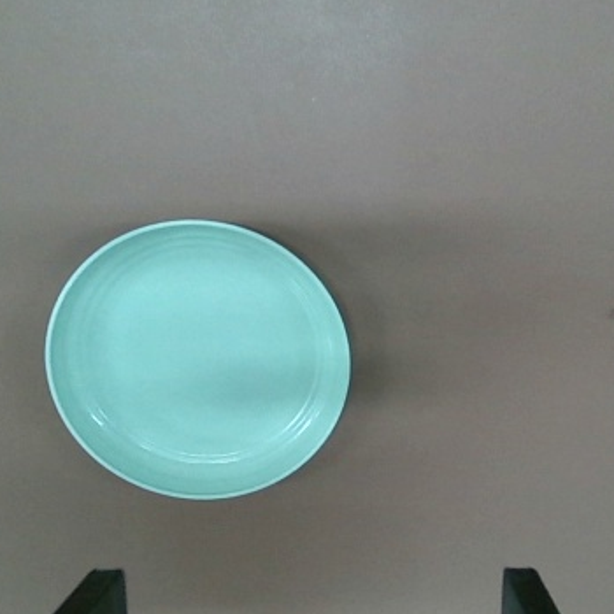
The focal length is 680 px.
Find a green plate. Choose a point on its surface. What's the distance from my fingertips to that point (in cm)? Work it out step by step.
Where the fingertips would meet: pixel (315, 587), depth ~ 16.4 cm
Green plate: pixel (199, 344), depth ~ 46.6 cm
Forward = object depth - fingertip depth = 46.6 - 16.4 = 30.2 cm
Right of the fingertips ~ -9.8 cm
Down from the fingertips ~ -5.2 cm
Straight-line distance = sqrt(forward**2 + right**2 + down**2) = sqrt(30.2**2 + (-9.8)**2 + (-5.2)**2) = 32.2 cm
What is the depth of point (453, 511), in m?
0.533
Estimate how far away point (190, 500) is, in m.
0.509
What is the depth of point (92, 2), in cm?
39.8
